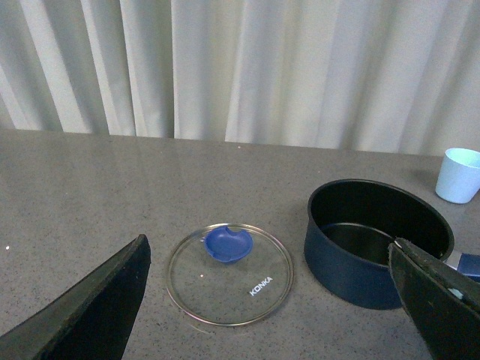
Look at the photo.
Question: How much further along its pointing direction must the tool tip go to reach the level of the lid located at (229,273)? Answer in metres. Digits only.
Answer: 0.208

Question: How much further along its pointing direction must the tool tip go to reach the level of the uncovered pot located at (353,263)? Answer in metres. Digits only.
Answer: 0.158

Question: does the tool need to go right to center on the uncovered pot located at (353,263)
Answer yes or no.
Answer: yes

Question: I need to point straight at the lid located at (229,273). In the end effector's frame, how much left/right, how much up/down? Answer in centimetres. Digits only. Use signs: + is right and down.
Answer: (-2.2, 23.2)

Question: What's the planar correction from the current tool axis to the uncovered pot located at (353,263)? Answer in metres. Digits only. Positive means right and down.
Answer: (0.115, 0.165)

